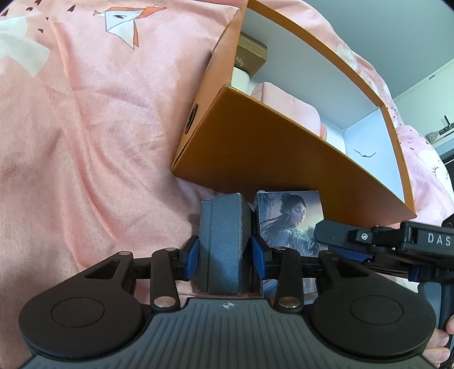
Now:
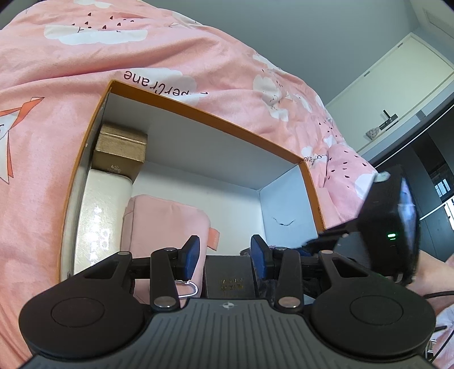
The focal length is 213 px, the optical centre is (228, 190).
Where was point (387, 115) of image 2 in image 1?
[447, 121]
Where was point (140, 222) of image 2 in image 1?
[267, 94]
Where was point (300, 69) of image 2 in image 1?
[370, 60]
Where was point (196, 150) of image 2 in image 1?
[302, 73]
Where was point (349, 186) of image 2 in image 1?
[413, 156]
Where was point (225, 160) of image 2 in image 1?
[323, 88]
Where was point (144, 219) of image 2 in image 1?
[270, 94]
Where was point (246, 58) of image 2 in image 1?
[331, 27]
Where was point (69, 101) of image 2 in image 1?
[190, 16]
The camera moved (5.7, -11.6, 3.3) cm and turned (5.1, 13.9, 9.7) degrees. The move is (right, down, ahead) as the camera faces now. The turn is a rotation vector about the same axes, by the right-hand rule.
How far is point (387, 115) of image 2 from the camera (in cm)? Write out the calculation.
In image 1: (447, 121)
Lens distortion: too large to triangulate
Depth by eye ≈ 165.8 cm
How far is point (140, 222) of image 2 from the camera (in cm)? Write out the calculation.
In image 1: (267, 94)
Lens distortion: too large to triangulate
Depth by eye ≈ 18.9 cm
